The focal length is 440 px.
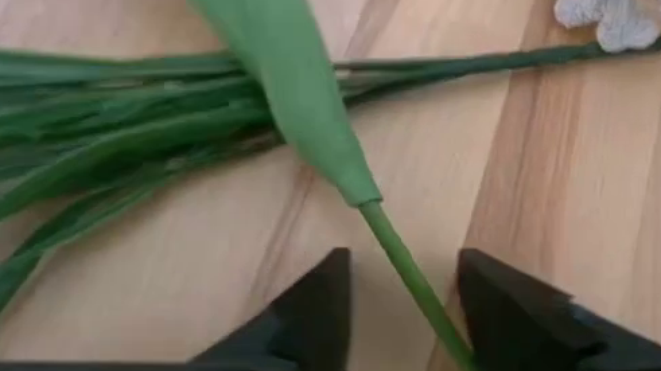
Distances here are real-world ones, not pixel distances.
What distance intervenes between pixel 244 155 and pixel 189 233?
2.4cm

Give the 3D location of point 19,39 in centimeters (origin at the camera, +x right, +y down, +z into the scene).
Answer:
(-8.3, -3.9, 12.3)

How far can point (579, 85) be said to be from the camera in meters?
0.132

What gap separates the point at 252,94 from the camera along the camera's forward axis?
11.2 cm

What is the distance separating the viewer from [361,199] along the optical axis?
97 mm

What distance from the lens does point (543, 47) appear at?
0.135 meters

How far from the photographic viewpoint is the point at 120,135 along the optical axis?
10.1 cm

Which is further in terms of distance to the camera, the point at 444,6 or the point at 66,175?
the point at 444,6

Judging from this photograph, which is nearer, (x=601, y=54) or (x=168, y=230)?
(x=168, y=230)

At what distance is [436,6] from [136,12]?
8.8 centimetres

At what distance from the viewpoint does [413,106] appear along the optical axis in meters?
0.127

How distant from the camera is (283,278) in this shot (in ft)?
0.365

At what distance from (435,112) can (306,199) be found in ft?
0.152

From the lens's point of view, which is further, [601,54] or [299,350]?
[601,54]

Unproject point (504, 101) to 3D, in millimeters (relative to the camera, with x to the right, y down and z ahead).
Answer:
(53, -26, 129)

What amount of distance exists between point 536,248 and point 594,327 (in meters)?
0.061

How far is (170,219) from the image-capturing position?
0.112 meters
